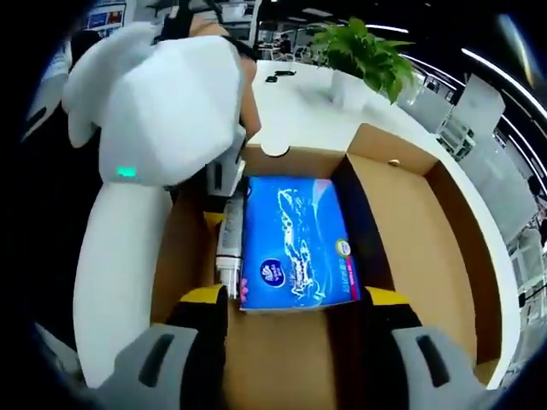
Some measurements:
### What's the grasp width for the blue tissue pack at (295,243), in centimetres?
9.2 cm.

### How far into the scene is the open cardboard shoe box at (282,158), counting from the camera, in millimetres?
179 mm.

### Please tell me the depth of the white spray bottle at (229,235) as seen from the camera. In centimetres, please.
17.1 cm.

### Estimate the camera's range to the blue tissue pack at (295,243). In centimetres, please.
14.5 cm.

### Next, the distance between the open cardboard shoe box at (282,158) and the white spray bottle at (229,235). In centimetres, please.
9.4 cm.

